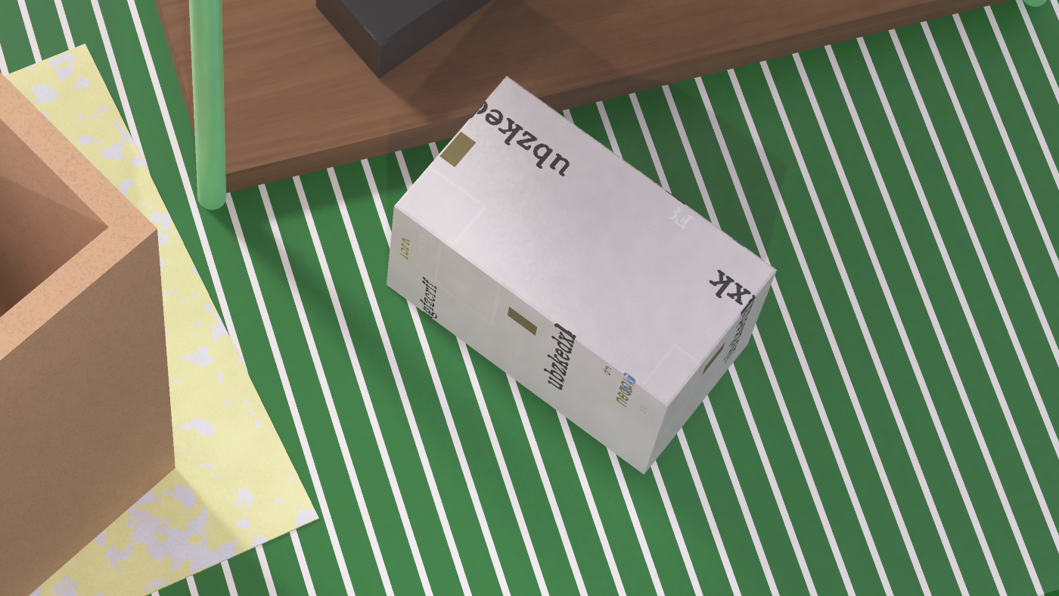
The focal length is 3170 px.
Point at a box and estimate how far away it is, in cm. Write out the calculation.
Pixel: (576, 274)
Endpoints: (430, 165), (719, 379)
Apparent span = √((719 - 430)² + (379 - 165)²) = 360 px
Real span ≈ 13.4 cm
Depth = focal length × real span / apparent span = 3170 × 13.4 / 360 = 118.0 cm
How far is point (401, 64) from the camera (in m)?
1.198
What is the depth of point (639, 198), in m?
1.122
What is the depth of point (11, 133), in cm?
95.7
